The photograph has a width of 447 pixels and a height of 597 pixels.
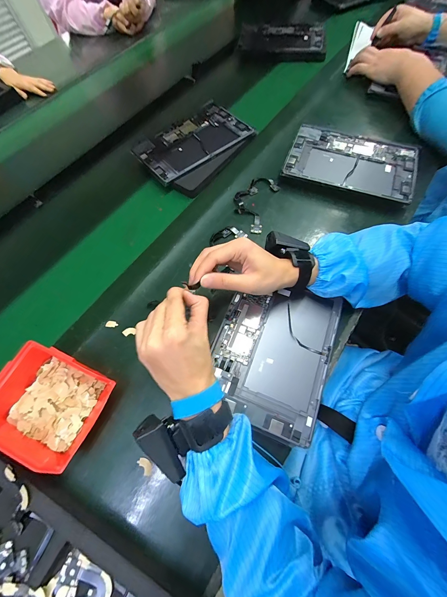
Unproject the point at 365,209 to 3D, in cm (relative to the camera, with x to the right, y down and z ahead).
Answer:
(27.6, -17.4, 48.1)

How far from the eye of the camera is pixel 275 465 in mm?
321

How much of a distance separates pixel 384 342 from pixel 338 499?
630 millimetres

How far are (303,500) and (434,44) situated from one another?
3.302 ft

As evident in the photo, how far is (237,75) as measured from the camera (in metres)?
0.817

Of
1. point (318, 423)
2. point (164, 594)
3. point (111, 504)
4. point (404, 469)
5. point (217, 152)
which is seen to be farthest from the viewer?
point (217, 152)

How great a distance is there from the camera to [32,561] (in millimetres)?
295

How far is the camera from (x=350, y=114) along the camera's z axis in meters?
0.586

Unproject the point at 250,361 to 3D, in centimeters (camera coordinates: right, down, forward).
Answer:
(4.0, 9.2, 36.9)

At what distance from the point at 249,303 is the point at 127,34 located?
1130 mm

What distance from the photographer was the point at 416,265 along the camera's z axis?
34.6 cm

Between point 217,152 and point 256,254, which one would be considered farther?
point 217,152

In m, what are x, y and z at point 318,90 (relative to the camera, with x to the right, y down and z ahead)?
(0.226, -0.494, 0.584)

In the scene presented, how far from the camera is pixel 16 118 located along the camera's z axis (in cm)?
77.4

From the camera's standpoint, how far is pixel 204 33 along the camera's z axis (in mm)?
1113

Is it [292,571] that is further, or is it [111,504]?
[111,504]

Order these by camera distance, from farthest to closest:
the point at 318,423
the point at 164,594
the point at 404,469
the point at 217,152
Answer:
1. the point at 217,152
2. the point at 318,423
3. the point at 164,594
4. the point at 404,469

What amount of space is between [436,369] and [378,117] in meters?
0.582

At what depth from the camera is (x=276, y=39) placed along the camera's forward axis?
715 millimetres

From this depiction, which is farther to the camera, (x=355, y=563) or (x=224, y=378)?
(x=224, y=378)

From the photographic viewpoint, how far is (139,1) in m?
0.825

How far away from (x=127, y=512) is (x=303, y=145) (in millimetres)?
711

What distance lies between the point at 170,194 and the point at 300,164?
280 mm
